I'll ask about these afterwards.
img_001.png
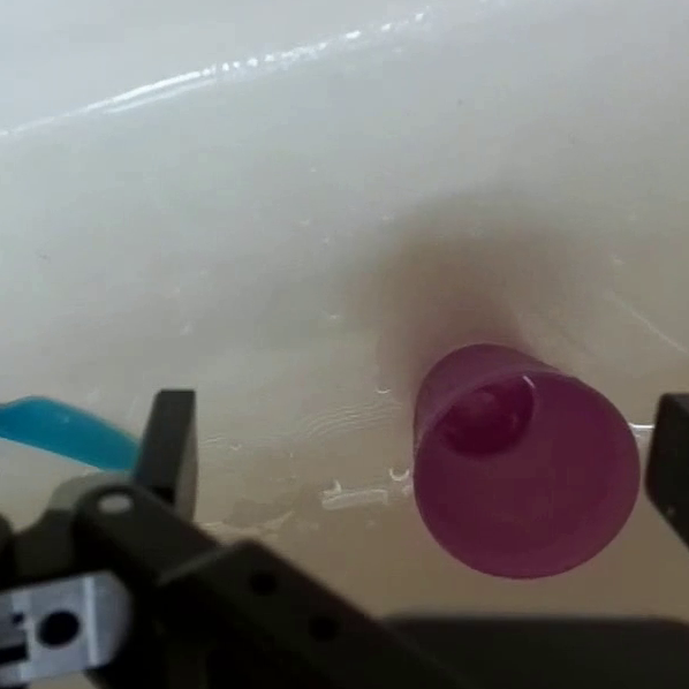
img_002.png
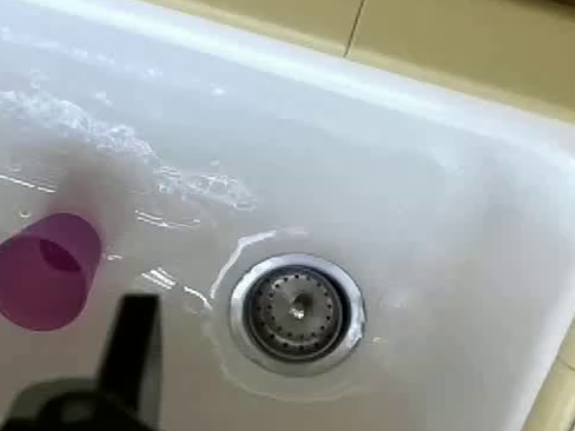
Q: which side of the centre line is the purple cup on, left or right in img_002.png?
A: left
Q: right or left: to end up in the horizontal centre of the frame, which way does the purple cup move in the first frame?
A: left
